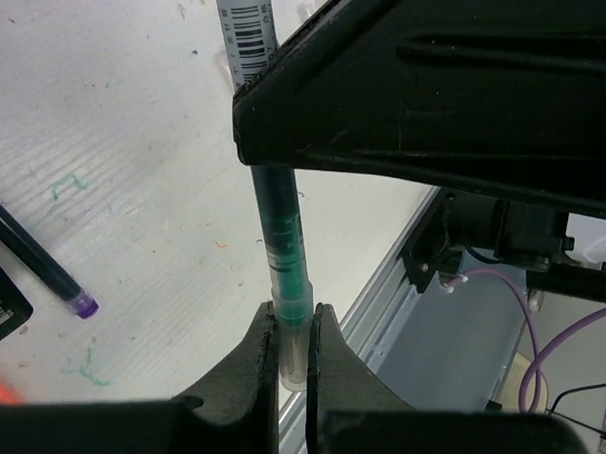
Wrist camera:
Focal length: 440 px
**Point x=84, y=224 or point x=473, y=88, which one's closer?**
point x=473, y=88

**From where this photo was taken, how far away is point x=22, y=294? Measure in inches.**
7

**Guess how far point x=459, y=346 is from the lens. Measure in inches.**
25

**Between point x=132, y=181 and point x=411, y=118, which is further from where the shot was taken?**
point x=132, y=181

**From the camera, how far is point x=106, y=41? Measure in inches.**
8

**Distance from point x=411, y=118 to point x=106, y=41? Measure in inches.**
7

